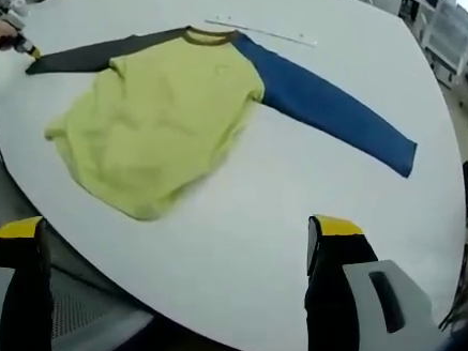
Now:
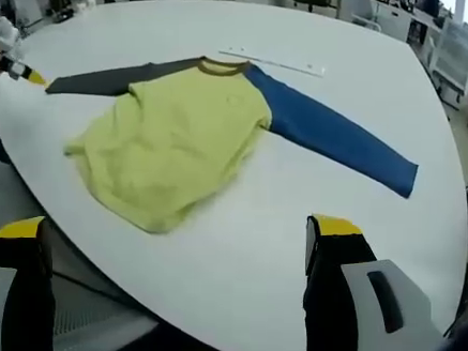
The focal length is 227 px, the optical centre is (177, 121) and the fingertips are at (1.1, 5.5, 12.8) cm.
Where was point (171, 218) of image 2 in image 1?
[159, 202]
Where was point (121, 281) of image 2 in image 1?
[110, 273]
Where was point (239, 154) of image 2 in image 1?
[230, 130]
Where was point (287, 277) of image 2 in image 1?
[285, 263]
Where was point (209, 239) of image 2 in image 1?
[201, 224]
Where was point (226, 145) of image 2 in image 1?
[216, 120]
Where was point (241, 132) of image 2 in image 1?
[232, 106]
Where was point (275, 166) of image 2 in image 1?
[269, 142]
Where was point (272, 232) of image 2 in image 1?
[268, 215]
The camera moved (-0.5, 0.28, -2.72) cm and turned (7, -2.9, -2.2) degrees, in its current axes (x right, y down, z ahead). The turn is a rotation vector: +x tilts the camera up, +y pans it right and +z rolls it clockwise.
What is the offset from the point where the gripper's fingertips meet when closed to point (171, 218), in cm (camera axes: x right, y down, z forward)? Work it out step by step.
Same point in image 1: (159, 202)
Lens distortion: too large to triangulate
Depth by eye ≈ 28.1 cm
Right of the camera ≈ -0.9 cm
Down from the camera ≈ 12.8 cm
From the fingertips = (right, down, depth) - fingertips = (-0.9, 12.8, 28.1) - (1.1, 5.5, 12.8) = (-2.0, 7.3, 15.3) cm
If I closed now, would that point be between the fingertips? no
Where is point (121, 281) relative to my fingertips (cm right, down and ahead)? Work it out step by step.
Same point in image 1: (110, 273)
Lens distortion: too large to triangulate
Depth by eye ≈ 22.3 cm
Right of the camera ≈ -6.9 cm
Down from the camera ≈ 19.8 cm
From the fingertips = (right, down, depth) - fingertips = (-6.9, 19.8, 22.3) - (1.1, 5.5, 12.8) = (-8.0, 14.3, 9.5) cm
If I closed now, would that point be between the fingertips? no
